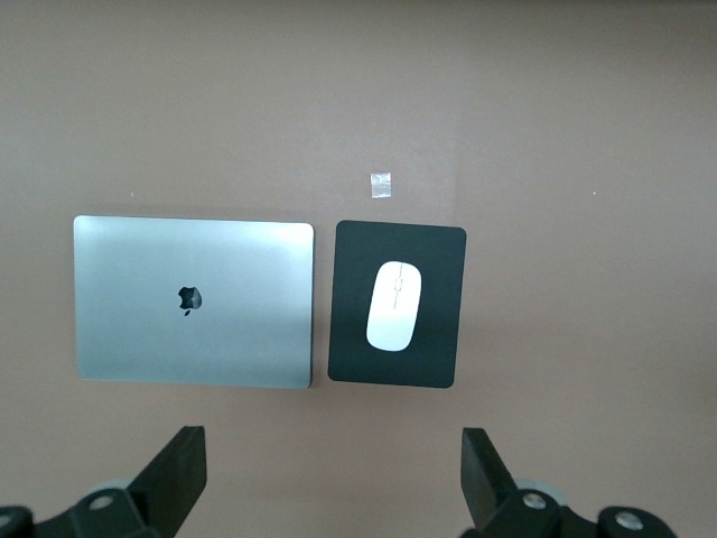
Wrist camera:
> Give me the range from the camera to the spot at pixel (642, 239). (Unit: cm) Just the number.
53.7
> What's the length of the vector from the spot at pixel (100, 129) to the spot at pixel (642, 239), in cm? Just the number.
69.3
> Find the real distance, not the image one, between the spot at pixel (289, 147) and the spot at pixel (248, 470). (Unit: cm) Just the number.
42.5
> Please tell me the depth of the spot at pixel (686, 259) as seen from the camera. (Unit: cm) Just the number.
53.7
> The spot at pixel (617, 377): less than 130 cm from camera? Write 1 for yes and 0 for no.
1
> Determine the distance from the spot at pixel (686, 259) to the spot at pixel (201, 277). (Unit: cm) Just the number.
60.8
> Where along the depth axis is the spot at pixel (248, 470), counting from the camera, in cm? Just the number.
57.7
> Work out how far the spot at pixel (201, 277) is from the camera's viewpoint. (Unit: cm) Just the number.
54.6
